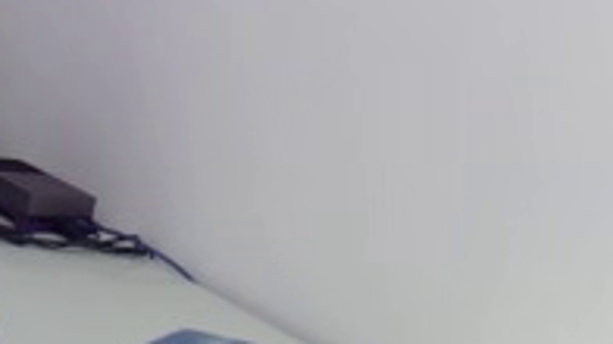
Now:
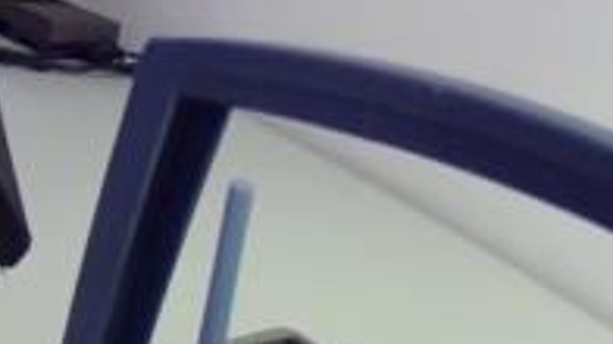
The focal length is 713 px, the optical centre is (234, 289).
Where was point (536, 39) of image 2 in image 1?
[503, 218]
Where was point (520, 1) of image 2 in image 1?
[488, 182]
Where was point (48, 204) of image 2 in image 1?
out of view
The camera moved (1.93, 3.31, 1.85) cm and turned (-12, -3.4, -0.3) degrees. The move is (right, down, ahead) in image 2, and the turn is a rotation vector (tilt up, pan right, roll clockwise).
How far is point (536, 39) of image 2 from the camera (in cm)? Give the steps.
In image 1: (503, 218)
Lens distortion: too large to triangulate
Estimated depth ≈ 59.5 cm
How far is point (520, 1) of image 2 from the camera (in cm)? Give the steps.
In image 1: (488, 182)
Lens distortion: too large to triangulate
Estimated depth ≈ 59.7 cm
